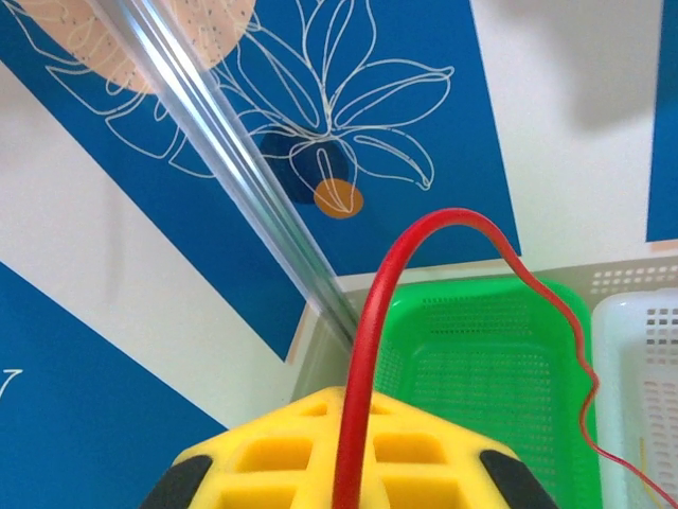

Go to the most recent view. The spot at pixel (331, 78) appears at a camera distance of 39.3 cm.
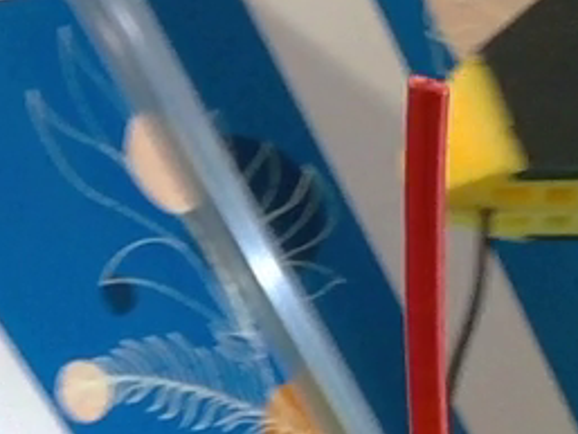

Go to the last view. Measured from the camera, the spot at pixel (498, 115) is 21.3 cm away.
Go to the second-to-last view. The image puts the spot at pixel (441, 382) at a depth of 55.8 cm.
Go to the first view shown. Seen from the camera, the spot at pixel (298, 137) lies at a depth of 45.0 cm.
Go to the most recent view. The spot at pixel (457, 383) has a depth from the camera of 85.8 cm.
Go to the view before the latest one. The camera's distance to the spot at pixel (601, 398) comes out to 37.5 cm.
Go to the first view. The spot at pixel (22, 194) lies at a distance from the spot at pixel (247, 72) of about 22.4 cm.
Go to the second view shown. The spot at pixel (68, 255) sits 76.0 cm from the camera.
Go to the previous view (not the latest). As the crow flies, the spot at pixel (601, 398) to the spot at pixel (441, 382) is 21.3 cm.
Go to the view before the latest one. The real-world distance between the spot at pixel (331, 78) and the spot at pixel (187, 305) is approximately 25.8 cm.
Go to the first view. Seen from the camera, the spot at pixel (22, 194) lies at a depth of 29.0 cm.
